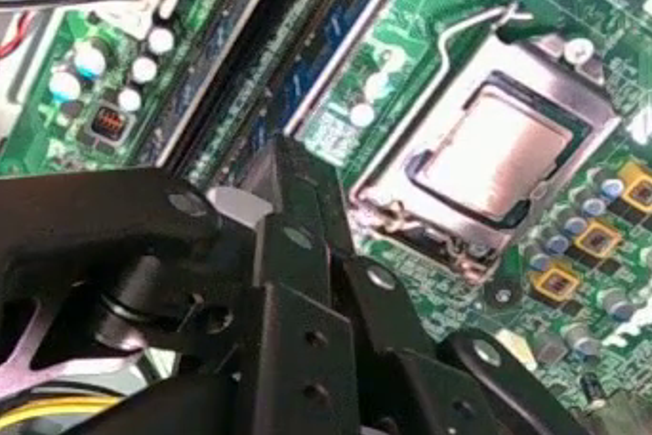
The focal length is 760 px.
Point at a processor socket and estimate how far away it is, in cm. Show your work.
Location: (500, 134)
Opposite edges: (408, 242), (563, 56)
Span in the image = √((563 − 408)² + (242 − 56)²) = 242 px
Actual span ≈ 6.6 cm
Distance = focal length × actual span ÷ span in the image = 760 × 6.6 ÷ 242 = 20.7 cm
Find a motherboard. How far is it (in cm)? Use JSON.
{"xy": [551, 35], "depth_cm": 19.0}
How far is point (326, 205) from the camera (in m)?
0.149
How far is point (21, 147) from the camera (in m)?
0.211
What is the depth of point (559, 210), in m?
0.216
